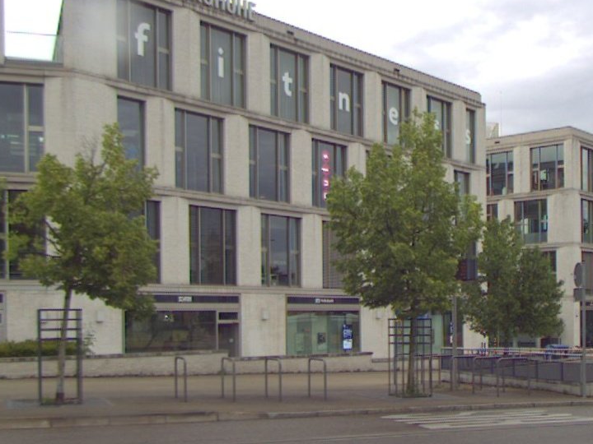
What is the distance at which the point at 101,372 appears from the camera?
901 inches

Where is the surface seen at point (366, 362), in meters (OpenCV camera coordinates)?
(2.55, 4.88, 28.99)

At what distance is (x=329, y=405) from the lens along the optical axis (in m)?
16.0

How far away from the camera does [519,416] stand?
1463cm

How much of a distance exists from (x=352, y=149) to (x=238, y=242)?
31.3 ft

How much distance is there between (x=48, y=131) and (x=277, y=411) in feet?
65.6

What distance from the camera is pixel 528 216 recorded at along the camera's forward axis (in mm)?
74054

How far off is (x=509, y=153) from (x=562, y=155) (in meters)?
4.47

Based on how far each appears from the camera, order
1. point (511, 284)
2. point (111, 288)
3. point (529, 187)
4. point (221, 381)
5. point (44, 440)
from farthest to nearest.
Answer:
point (529, 187), point (511, 284), point (221, 381), point (111, 288), point (44, 440)

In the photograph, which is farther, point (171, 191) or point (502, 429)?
point (171, 191)

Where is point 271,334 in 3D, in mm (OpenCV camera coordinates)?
(-1184, 5185, 38635)

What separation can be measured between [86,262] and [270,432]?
213 inches

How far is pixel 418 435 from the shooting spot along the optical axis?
12.3 meters

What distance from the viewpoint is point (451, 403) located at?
17.0 meters

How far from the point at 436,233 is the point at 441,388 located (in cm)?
372

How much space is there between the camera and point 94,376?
70.4ft

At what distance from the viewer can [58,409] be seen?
47.7 ft

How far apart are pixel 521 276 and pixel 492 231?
2.72 m

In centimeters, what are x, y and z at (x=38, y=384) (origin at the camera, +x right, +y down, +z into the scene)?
(-603, 367, 1909)

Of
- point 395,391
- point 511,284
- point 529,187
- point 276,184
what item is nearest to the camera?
point 395,391

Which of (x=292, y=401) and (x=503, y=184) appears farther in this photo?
(x=503, y=184)

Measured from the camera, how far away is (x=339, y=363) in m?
28.4

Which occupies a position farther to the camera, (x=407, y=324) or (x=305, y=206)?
(x=305, y=206)
